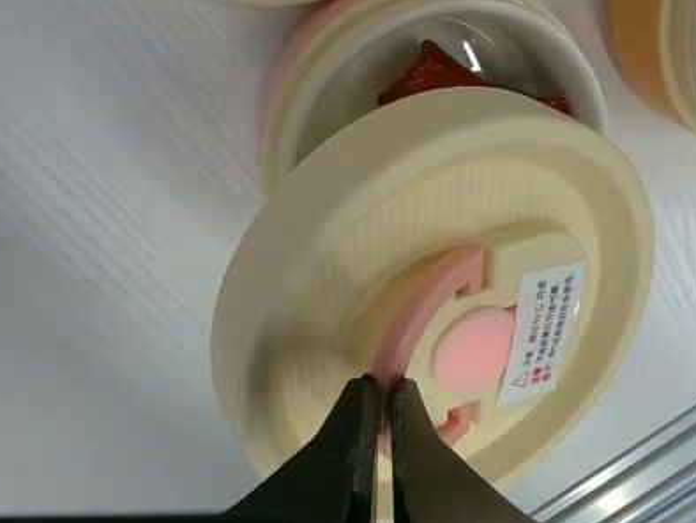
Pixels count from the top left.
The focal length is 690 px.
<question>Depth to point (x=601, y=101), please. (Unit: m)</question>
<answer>0.219m</answer>
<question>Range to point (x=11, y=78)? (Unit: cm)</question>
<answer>23.1cm</answer>
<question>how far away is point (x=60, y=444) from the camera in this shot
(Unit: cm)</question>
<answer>29.8cm</answer>
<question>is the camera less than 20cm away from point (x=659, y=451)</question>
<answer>no</answer>
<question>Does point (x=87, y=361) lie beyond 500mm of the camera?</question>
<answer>no</answer>
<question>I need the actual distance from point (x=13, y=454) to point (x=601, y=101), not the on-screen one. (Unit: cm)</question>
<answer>27.3cm</answer>
